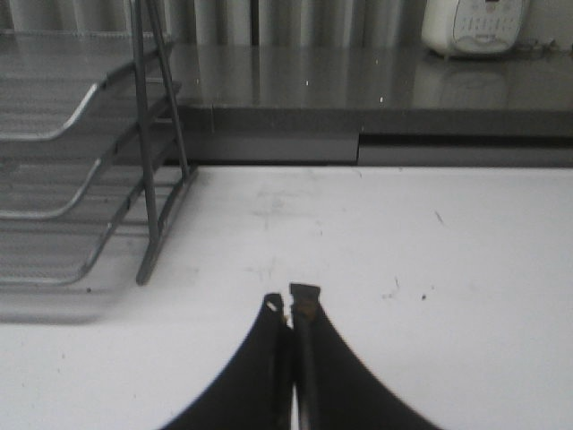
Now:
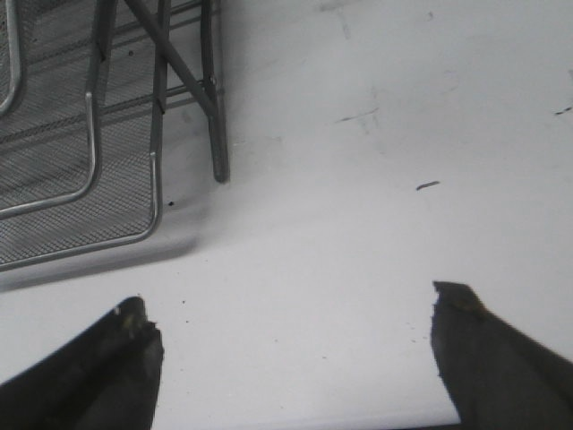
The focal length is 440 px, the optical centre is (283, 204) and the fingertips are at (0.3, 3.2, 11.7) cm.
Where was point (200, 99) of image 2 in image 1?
[152, 226]
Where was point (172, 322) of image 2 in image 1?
[45, 369]
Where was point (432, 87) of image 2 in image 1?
[312, 266]
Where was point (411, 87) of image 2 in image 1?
[298, 263]
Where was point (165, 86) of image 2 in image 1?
[129, 211]
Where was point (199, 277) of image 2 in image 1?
[87, 341]
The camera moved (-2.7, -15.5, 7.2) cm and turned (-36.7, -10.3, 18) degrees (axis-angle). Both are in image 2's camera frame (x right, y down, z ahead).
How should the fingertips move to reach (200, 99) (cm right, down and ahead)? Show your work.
Same point in image 1: (152, 226)
Lens distortion: small
Without the rotation = (152, 226) rotated by (36.7, 10.3, -18) degrees = (187, -44)
Shift in y = -44 - 99 = -143 px
Pixels from centre = -44 - 204 = -248 px
Depth = (focal length × move down - pixels from centre × move ahead) / shift = (440 × (-15.5) - (-248) × 7.2) / (-143) = (-6820 - (-1785.6)) / (-143) = -5034.4 / (-143) = 35.2 cm
Right of the camera = (x - centre x) × depth / focal length = (200 - 283) × 35.2 / 440 = -6.6 cm
Down from the camera = (y - centre y) × depth / focal length = (99 - 204) × 35.2 / 440 = -8.4 cm
Offset = (right, down, depth) - fingertips = (-6.6, -8.4, 35.2) - (0.3, 3.2, 11.7) = (-6.9, -11.6, 23.5) cm
Would closing now pinch that exact spot? no
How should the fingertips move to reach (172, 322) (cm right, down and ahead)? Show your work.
Same point in image 1: (45, 369)
Lens distortion: small
Without the rotation = (45, 369) rotated by (36.7, 10.3, -18) degrees = (163, 126)
Shift in y = 126 - 322 = -196 px
Pixels from centre = 126 - 204 = -78 px
Depth = (focal length × move down - pixels from centre × move ahead) / shift = (440 × (-15.5) - (-78) × 7.2) / (-196) = (-6820 - (-561.6)) / (-196) = -6258.4 / (-196) = 31.9 cm
Right of the camera = (x - centre x) × depth / focal length = (172 - 283) × 31.9 / 440 = -8.0 cm
Down from the camera = (y - centre y) × depth / focal length = (322 - 204) × 31.9 / 440 = 8.6 cm
Offset = (right, down, depth) - fingertips = (-8.0, 8.6, 31.9) - (0.3, 3.2, 11.7) = (-8.3, 5.4, 20.2) cm
Would closing now pinch that exact spot? no
